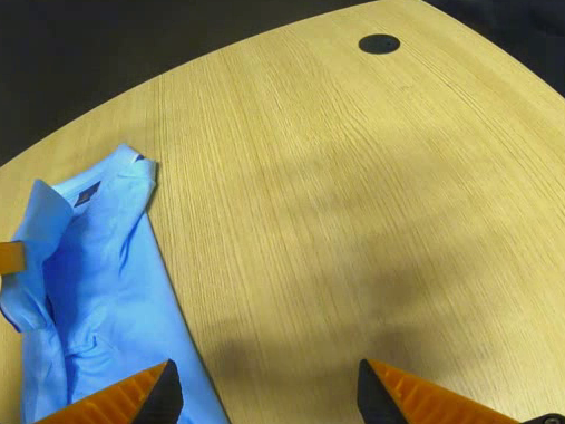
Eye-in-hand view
Query: Along the viewing direction, how far away is the spot at pixel (164, 145) in centimeters? Return JSON.
Result: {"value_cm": 39.6}
Query: quick check: the spot at pixel (289, 80) or the spot at pixel (109, 367) closer to cam? Return JSON.
Result: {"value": "spot at pixel (109, 367)"}
Query: So how far away from us is the spot at pixel (459, 186) in this picture in centimeters? Return JSON.
Result: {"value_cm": 25.1}
Query: How far is the spot at pixel (58, 104) from where the picture was taken in centimeters? Return JSON.
Result: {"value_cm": 48.8}
Query: Camera distance of the spot at pixel (349, 326) in centimeters? Return JSON.
Result: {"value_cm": 21.9}
